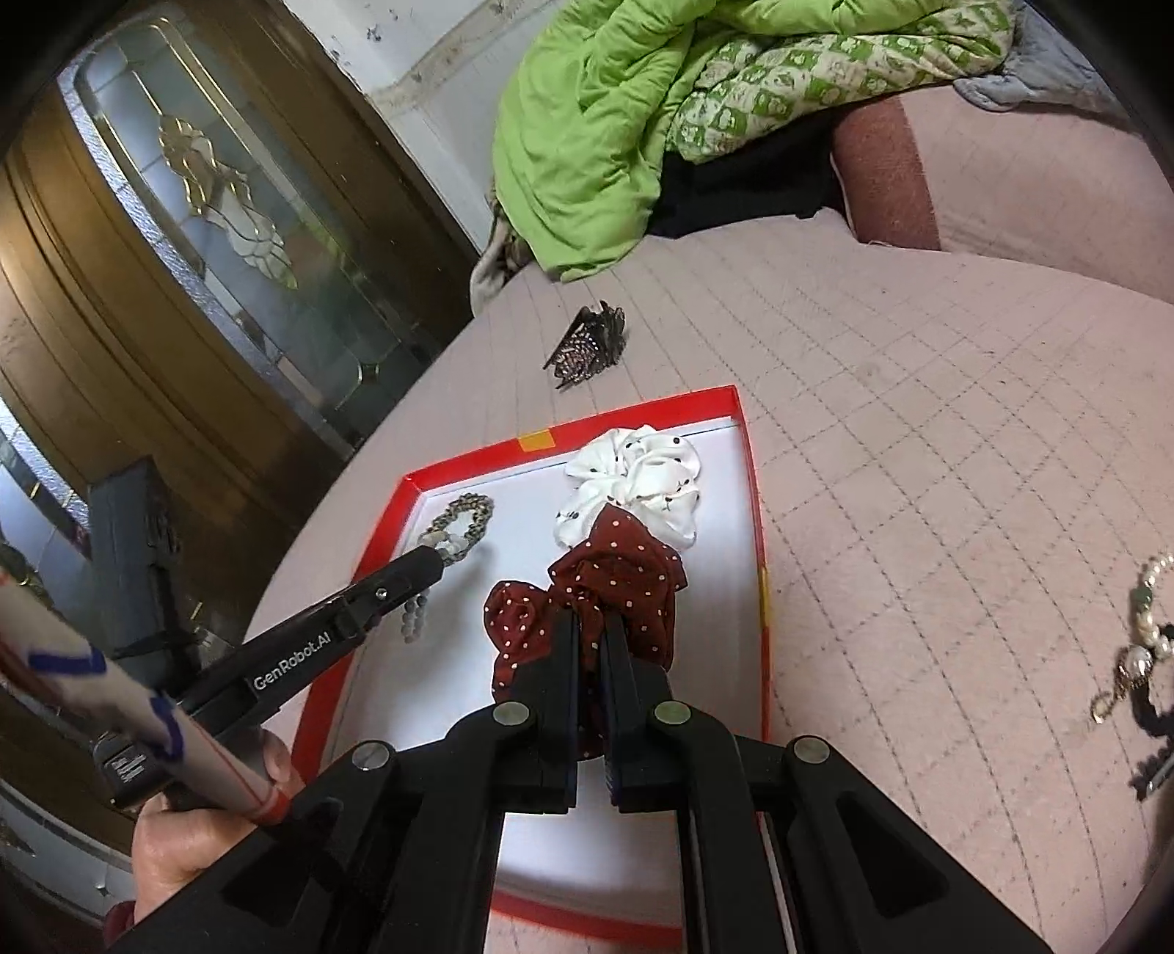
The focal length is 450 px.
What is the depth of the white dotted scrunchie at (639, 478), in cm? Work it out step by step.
Physical size ≈ 6.5 cm
Edge pixels: (574, 486), (699, 489)
Size in pixels = sqrt((699 - 574)^2 + (489 - 486)^2) = 125 px
Depth = focal length * physical size / size in pixels = 450 * 6.5 / 125 = 23.4 cm
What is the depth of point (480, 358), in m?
0.525
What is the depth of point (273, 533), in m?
0.747
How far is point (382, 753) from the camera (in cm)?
6.3
